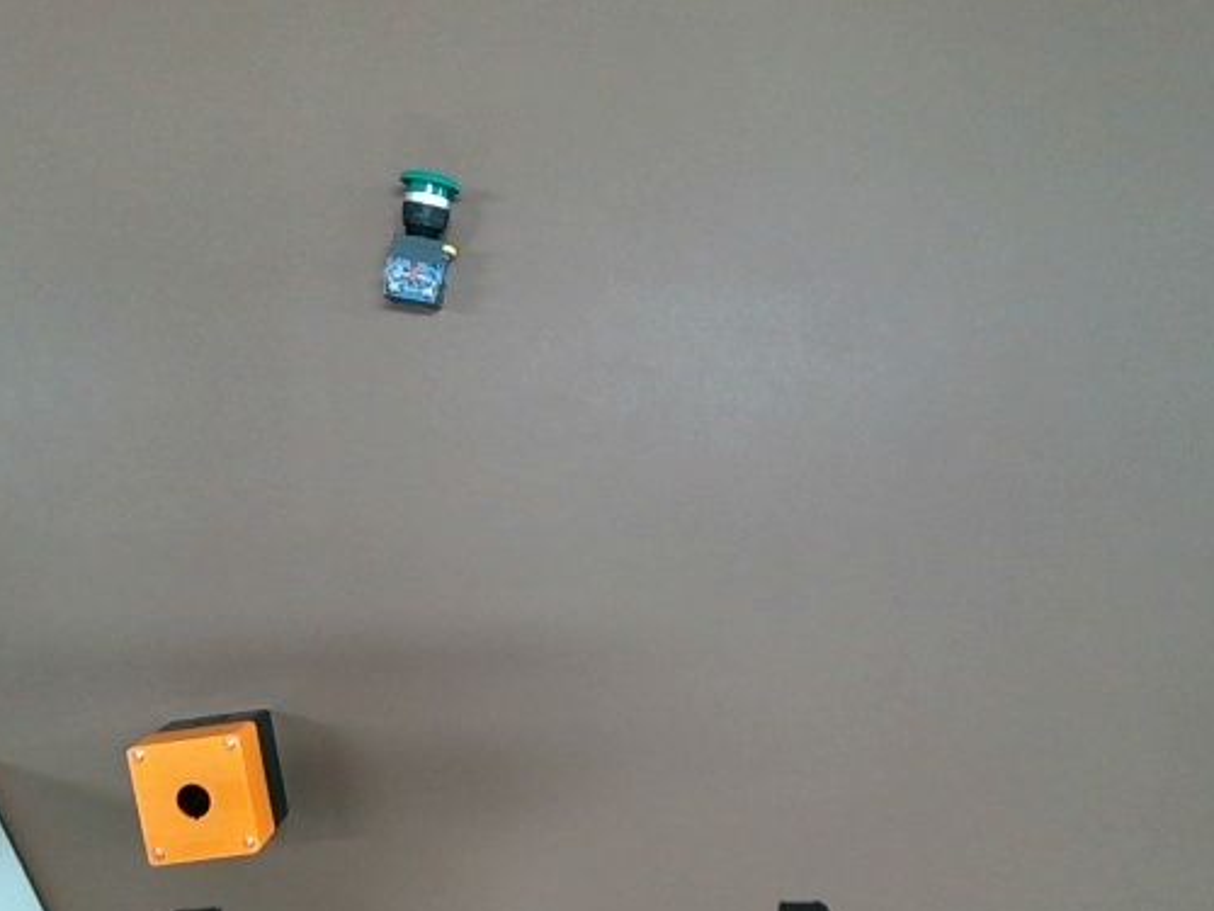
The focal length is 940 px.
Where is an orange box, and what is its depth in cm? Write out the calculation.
Location: (205, 776)
Edge pixels: (137, 802), (280, 775)
Size in pixels = √((280 - 137)² + (802 - 775)²) = 146 px
Actual size ≈ 8.8 cm
Distance from the camera = focal length × actual size / size in pixels = 940 × 8.8 / 146 = 56.7 cm
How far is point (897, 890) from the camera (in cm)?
65.8
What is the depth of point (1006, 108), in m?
0.59
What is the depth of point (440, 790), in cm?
65.1
